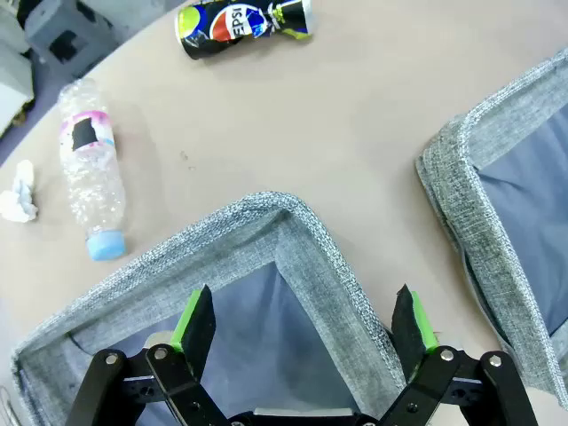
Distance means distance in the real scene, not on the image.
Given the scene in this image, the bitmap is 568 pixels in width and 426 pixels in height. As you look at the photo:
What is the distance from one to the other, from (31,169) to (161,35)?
20.3cm

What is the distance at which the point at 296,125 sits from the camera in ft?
0.814

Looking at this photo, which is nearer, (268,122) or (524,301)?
(524,301)

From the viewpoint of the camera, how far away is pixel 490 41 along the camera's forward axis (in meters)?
0.231

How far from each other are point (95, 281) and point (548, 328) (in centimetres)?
40.6

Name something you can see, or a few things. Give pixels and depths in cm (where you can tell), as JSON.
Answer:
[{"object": "clear bottle", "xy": [90, 169]}, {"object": "white paper ball", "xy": [18, 196], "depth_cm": 24.8}, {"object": "dark can", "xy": [240, 21], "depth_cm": 22.2}]

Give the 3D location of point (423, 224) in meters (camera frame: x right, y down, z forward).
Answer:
(0.101, 0.005, 0.227)

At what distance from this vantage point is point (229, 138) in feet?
0.838

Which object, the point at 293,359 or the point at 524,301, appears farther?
the point at 293,359

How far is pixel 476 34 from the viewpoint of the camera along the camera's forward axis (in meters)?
0.234

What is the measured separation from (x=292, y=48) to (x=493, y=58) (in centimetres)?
18.8

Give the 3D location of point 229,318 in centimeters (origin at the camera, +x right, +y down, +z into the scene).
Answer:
(-4.5, 7.6, 23.4)

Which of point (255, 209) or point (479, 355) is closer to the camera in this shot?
point (255, 209)

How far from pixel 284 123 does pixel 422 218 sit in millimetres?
130

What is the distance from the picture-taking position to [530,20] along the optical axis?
0.226 m

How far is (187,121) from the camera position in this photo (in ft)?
0.864

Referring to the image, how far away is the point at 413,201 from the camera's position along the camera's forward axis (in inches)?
9.03

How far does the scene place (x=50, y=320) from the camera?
168 millimetres
